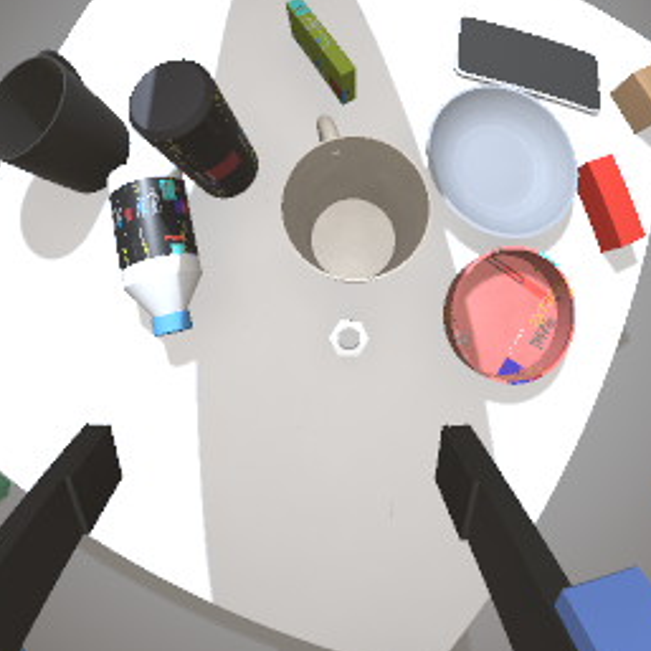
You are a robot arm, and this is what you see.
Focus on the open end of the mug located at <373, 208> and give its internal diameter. Approximately 0.079 meters.
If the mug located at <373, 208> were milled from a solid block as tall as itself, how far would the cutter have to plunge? Approximately 0.106 meters.
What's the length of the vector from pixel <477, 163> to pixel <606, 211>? Approximately 0.114 meters.
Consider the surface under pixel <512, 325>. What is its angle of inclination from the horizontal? Approximately 0°.
